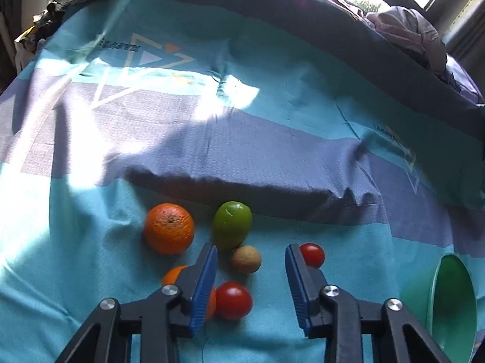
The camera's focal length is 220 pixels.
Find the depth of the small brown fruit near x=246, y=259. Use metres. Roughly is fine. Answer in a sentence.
The small brown fruit near x=246, y=259 is at a depth of 0.17 m.
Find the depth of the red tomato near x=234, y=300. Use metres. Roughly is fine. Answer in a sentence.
The red tomato near x=234, y=300 is at a depth of 0.15 m.
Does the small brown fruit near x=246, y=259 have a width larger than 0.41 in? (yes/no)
Yes
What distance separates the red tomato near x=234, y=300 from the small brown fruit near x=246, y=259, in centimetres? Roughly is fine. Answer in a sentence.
Going straight from the red tomato near x=234, y=300 to the small brown fruit near x=246, y=259 covers 4 cm.
